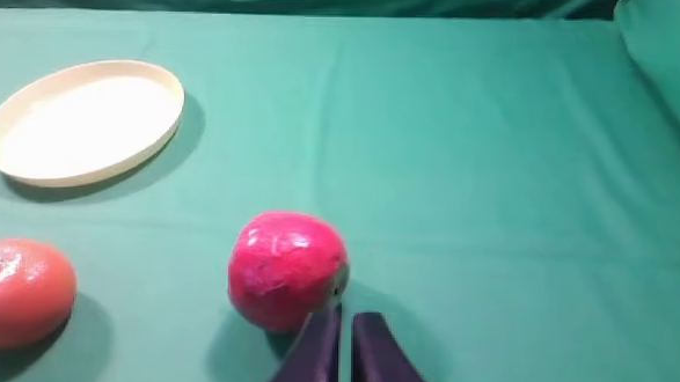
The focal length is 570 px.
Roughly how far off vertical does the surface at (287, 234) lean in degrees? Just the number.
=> 81
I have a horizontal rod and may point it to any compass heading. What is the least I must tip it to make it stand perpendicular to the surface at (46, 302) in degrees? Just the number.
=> 21
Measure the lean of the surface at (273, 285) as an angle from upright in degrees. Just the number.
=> 38
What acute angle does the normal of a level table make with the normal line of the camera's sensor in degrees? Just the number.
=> 45
